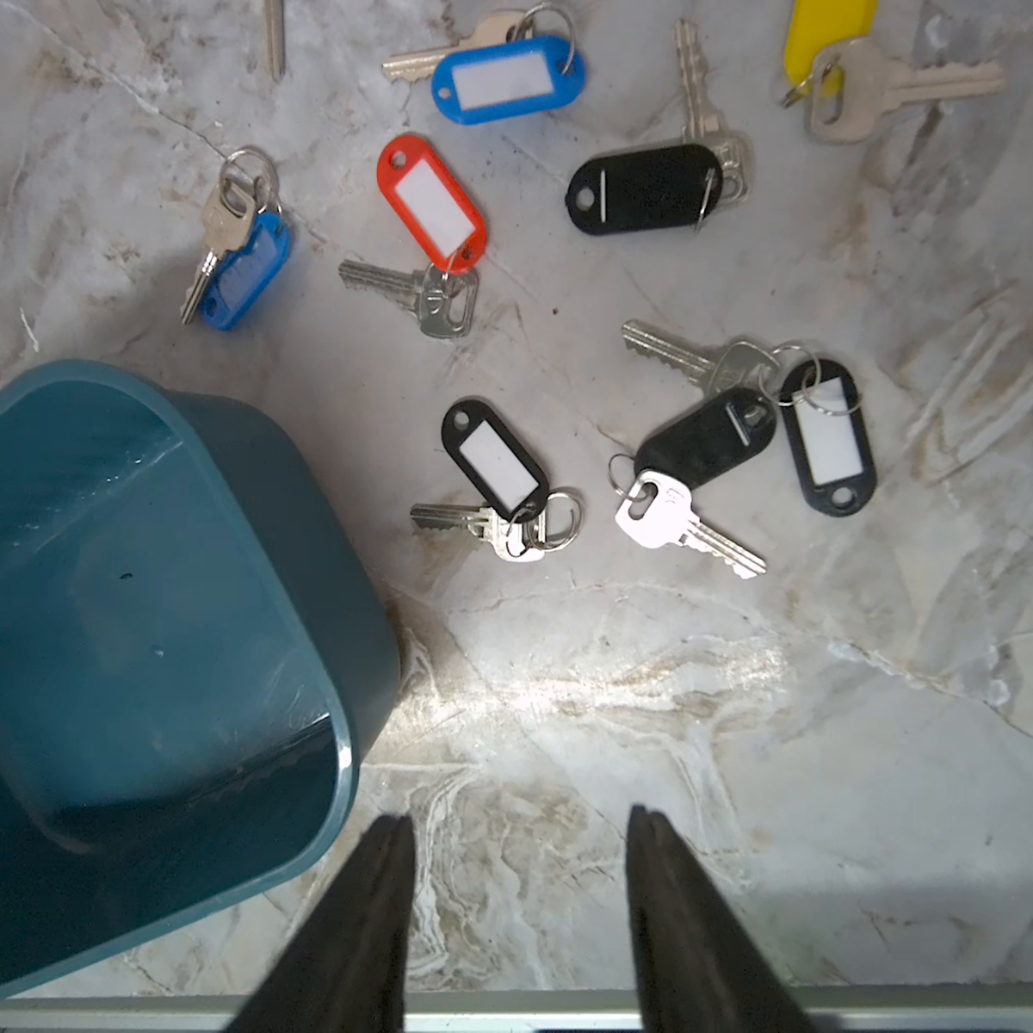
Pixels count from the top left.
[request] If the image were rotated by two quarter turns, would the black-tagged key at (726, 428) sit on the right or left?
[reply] left
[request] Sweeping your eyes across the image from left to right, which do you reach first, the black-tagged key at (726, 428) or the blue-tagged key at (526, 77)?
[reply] the blue-tagged key
